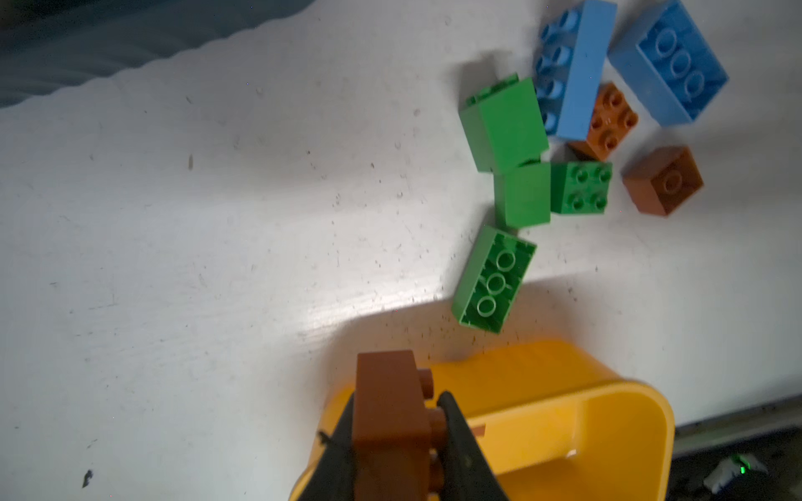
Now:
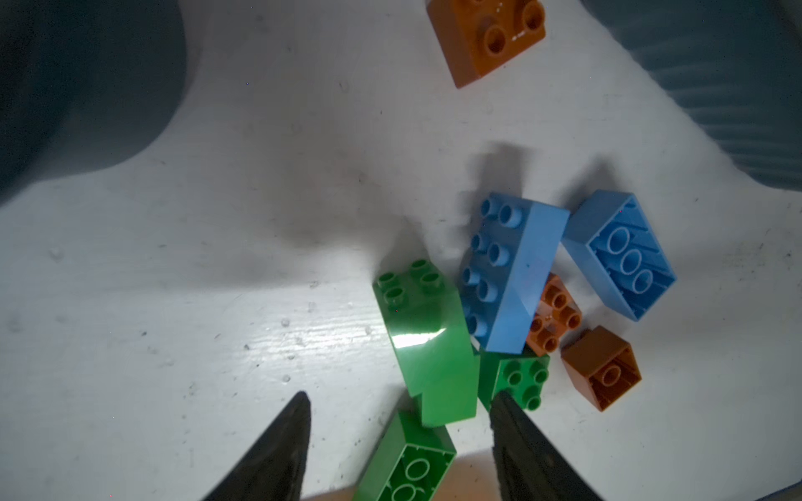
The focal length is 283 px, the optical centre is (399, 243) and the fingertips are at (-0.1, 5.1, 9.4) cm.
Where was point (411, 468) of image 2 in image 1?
[500, 259]
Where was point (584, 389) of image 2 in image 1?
[645, 202]
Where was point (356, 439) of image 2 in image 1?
[452, 254]
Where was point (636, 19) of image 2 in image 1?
out of view
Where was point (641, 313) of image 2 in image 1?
[696, 114]
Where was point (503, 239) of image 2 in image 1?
[563, 41]
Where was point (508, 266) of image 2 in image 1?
[569, 61]
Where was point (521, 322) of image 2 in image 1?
[584, 107]
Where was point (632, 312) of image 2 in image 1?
[687, 114]
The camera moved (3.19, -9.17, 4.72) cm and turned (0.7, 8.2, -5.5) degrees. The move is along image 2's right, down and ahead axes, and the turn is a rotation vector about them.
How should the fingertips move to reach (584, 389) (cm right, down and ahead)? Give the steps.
In image 1: (645, 202)
Lens distortion: small
Without the rotation = (645, 202) rotated by (-0.7, -8.2, 5.5) degrees = (583, 229)
Parallax in y = 229 - 389 = -160 px
Pixels from centre = 229 - 243 = -14 px
Depth = (focal length * move down - pixels from centre * move ahead) / parallax = (283 * (-9.17) - (-14) * 4.72) / (-160) = (-2595.11 - (-66.08)) / (-160) = -2529.03 / (-160) = 15.8 cm
Right of the camera ~ 10.4 cm
Down from the camera ~ 7.6 cm
Offset = (right, down, depth) - fingertips = (10.4, 7.6, 15.8) - (-0.1, 5.1, 9.4) = (10.5, 2.5, 6.4) cm
Is that point where the fingertips would close? no
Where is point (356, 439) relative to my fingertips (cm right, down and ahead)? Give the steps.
In image 1: (452, 254)
Lens distortion: small
Without the rotation = (452, 254) rotated by (-0.7, -8.2, 5.5) degrees = (410, 260)
Parallax in y = 260 - 439 = -179 px
Pixels from centre = 260 - 243 = 17 px
Depth = (focal length * move down - pixels from centre * move ahead) / parallax = (283 * (-9.17) - 17 * 4.72) / (-179) = (-2595.11 - 80.24) / (-179) = -2675.35 / (-179) = 14.9 cm
Right of the camera ~ -2.3 cm
Down from the camera ~ 9.7 cm
Offset = (right, down, depth) - fingertips = (-2.3, 9.7, 14.9) - (-0.1, 5.1, 9.4) = (-2.2, 4.6, 5.5) cm
Is that point where the fingertips would close? no
